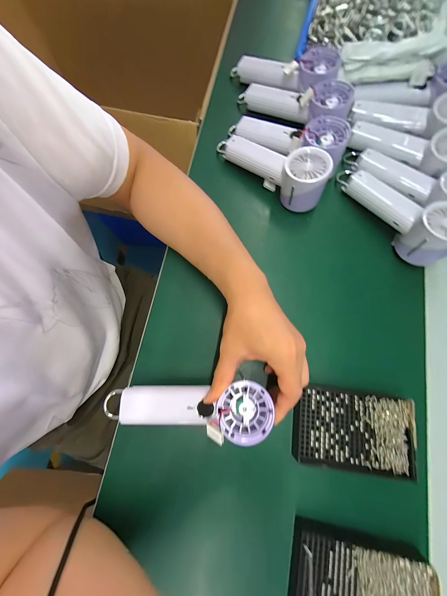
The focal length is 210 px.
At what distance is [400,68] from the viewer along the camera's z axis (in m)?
0.353

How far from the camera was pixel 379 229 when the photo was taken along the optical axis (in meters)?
0.334

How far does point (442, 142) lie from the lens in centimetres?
30.7

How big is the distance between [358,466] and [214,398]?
0.192 m

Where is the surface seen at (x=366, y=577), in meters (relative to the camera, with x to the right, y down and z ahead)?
(0.153, 0.299, 0.228)

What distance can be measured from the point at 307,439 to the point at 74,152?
1.370 feet

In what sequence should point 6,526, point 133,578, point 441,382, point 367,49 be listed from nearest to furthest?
point 133,578, point 6,526, point 441,382, point 367,49

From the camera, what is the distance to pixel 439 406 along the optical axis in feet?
1.006

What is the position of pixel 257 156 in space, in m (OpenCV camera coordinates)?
(0.055, -0.226, 0.340)

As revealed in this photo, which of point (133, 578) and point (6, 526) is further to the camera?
point (6, 526)

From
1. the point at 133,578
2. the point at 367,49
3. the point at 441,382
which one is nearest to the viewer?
the point at 133,578

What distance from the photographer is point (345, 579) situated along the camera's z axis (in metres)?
0.231

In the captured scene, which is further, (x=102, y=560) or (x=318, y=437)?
(x=318, y=437)

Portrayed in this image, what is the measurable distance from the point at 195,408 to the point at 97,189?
292 millimetres

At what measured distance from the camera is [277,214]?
35.9 cm

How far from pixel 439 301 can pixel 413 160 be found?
217mm

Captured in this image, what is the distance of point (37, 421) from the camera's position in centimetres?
28.9

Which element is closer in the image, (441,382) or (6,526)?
(6,526)

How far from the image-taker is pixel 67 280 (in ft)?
0.900

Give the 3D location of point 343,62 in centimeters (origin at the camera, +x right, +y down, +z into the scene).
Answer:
(19.8, -38.9, 35.2)

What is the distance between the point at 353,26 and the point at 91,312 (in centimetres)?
67.9

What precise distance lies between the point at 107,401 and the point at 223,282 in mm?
200

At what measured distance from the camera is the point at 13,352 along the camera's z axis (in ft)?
0.764
